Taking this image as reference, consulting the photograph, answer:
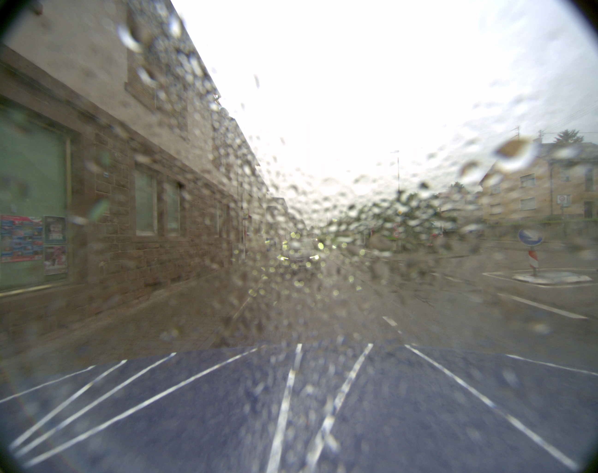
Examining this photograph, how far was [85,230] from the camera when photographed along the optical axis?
3458 mm

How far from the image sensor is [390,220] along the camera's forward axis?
907 inches

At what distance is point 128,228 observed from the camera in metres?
4.34

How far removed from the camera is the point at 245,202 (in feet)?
44.4

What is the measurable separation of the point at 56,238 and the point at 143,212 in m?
2.02

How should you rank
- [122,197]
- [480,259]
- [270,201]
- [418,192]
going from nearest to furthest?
[122,197] < [480,259] < [418,192] < [270,201]

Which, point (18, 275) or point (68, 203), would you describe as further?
point (68, 203)

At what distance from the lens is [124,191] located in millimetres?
4261

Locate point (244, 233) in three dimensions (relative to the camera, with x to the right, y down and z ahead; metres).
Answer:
(-3.18, -0.33, 11.98)

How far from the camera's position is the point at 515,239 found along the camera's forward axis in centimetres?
653

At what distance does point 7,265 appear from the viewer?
268 centimetres

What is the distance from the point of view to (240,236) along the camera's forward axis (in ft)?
40.8

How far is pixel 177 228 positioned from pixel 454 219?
1612 inches

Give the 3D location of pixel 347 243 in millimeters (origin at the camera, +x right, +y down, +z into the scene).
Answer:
(7495, 727, 32980)

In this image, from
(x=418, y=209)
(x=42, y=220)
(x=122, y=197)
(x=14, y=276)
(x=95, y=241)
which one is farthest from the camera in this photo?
(x=418, y=209)

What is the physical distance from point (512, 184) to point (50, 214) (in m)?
38.5

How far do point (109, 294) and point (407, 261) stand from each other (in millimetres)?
13416

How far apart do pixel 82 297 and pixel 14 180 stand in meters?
1.83

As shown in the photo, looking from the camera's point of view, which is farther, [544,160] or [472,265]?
[544,160]

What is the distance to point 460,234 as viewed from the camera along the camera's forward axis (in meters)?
20.0

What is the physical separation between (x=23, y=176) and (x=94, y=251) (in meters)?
1.31

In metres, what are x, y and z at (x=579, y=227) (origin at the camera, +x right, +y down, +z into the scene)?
(18.66, -0.78, 14.03)
